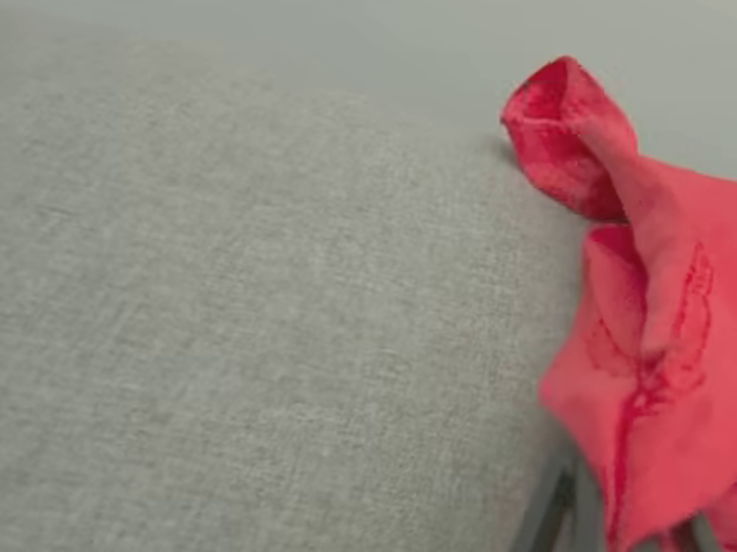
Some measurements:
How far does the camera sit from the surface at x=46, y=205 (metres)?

Approx. 0.239 m.

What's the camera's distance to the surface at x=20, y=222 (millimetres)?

Approx. 233 mm.

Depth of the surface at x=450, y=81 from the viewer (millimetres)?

Approx. 654 mm.

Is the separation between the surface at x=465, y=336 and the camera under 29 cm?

Yes.

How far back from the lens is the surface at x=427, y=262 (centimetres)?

Approx. 23.9 cm.

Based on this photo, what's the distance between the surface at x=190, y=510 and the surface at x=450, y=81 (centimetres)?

Approx. 53.5 cm.

